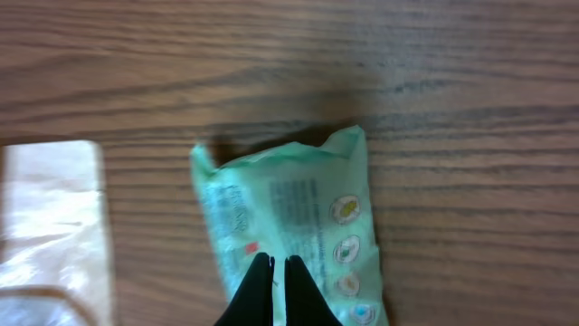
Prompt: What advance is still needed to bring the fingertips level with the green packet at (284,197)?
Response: About 3.7 centimetres.

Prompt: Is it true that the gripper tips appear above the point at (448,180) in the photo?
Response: No.

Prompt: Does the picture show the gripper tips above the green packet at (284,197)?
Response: No.

